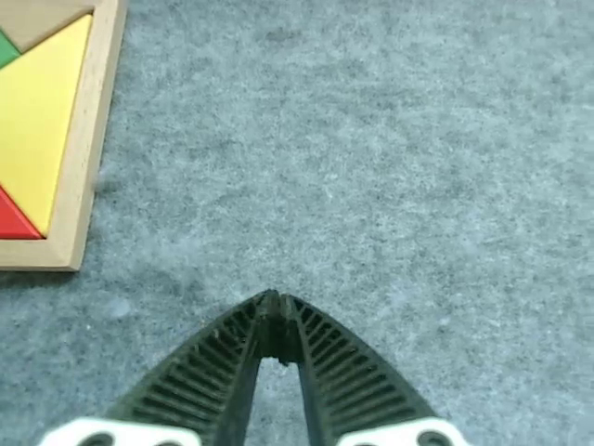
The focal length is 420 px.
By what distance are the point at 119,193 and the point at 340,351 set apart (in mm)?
109

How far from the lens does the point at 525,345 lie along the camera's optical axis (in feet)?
0.493

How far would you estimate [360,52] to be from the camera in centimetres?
18.6

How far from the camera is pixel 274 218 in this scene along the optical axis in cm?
16.0

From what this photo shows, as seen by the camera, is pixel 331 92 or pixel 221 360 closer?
pixel 221 360

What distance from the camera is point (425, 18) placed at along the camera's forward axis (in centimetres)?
19.4

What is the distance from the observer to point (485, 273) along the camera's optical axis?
0.157 metres

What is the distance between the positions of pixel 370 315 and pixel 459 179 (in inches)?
2.60

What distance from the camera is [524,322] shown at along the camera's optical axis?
153mm

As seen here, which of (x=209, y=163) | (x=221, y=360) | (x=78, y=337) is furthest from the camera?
(x=209, y=163)

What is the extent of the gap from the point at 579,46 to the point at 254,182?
0.162 meters

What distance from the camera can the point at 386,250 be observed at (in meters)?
0.159

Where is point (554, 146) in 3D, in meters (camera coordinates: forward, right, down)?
(0.175, 0.103, -0.032)

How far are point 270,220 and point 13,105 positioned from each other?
0.353 ft

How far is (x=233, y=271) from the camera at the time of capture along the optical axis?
15.3 cm

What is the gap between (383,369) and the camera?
93 mm

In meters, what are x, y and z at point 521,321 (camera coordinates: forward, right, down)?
(0.153, 0.077, 0.036)

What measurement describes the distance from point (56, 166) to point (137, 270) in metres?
0.049

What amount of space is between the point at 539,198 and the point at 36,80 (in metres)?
0.204

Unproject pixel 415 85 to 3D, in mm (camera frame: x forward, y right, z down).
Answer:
(182, 47, -60)

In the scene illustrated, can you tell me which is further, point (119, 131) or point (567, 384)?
point (119, 131)

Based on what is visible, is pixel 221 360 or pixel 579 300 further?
pixel 579 300

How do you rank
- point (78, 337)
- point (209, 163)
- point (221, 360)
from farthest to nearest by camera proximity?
point (209, 163), point (78, 337), point (221, 360)
